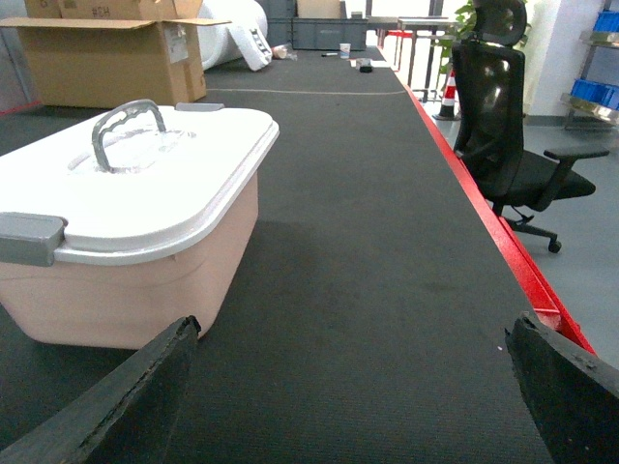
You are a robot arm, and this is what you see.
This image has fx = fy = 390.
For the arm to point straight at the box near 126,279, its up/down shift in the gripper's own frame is 4.2 in down.
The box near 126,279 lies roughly 9.9 in from the fingertips.
